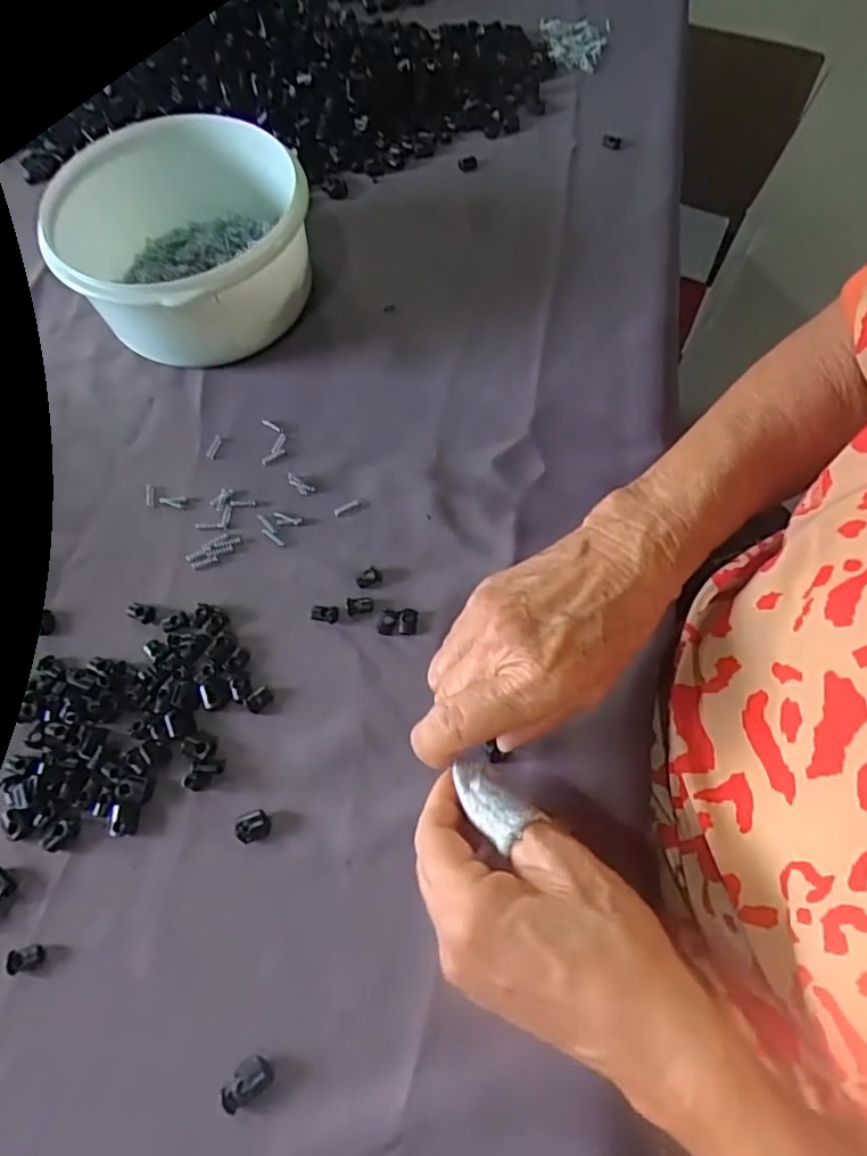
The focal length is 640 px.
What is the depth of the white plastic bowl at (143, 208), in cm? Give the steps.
Endpoints: (37, 240), (308, 242)
Real size ~ 18.1 cm
Size in pixels = sqrt((308 - 37)**2 + (242 - 240)**2) = 271 px
Distance = focal length * real size / size in pixels = 640 * 18.1 / 271 = 42.7 cm
